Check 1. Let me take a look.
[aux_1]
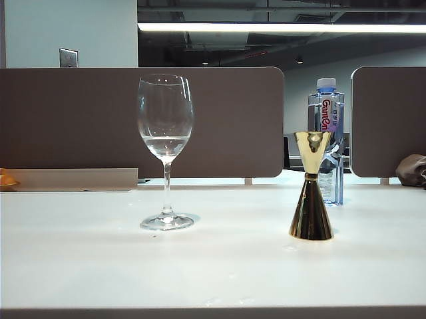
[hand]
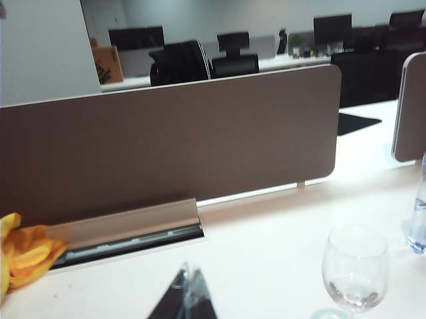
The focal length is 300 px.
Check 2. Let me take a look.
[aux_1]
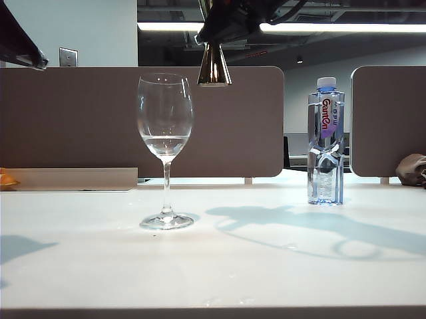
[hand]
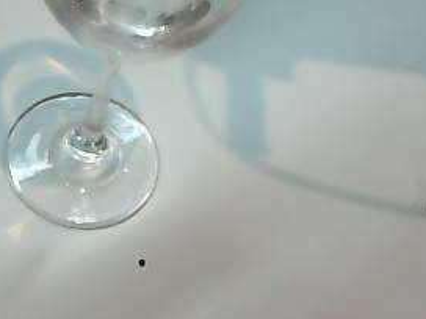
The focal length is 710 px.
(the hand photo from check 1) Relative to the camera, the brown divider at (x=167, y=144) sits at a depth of 0.74 meters.
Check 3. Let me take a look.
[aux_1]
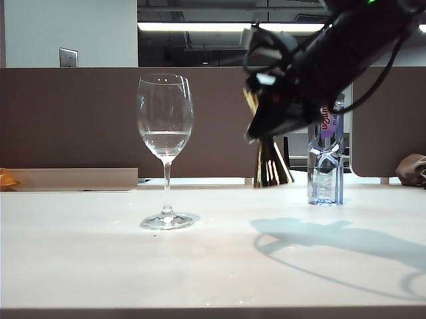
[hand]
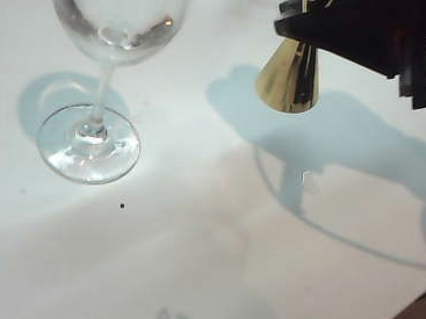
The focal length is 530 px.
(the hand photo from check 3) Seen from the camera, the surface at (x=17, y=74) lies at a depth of 0.42 meters.
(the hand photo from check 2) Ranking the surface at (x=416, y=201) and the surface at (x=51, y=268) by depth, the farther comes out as the surface at (x=416, y=201).
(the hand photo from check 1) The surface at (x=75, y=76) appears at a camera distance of 2.12 meters.
